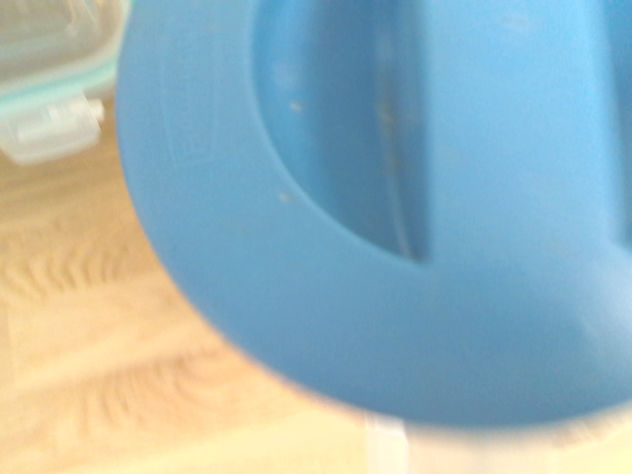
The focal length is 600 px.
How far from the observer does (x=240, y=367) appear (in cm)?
33.2

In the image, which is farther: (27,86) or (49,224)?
(49,224)

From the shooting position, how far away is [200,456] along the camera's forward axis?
32.1 centimetres

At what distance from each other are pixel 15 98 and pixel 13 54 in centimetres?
2.7

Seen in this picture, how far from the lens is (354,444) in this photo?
322mm

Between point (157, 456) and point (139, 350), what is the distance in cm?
5.7

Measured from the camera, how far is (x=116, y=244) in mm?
349

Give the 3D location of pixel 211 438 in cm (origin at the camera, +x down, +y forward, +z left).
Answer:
(11.1, 32.4, 5.7)

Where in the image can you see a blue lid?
(347, 197)

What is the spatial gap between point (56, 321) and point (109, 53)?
15.1cm

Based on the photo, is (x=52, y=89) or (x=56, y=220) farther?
(x=56, y=220)

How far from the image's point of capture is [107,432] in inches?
12.78

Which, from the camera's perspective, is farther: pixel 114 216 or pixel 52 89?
pixel 114 216

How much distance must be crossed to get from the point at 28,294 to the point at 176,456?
0.407ft

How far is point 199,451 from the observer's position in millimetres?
322

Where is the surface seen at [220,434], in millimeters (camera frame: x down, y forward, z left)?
(109, 324, 52)

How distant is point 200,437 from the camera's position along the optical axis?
1.061ft

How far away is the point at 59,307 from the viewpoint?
0.341 metres
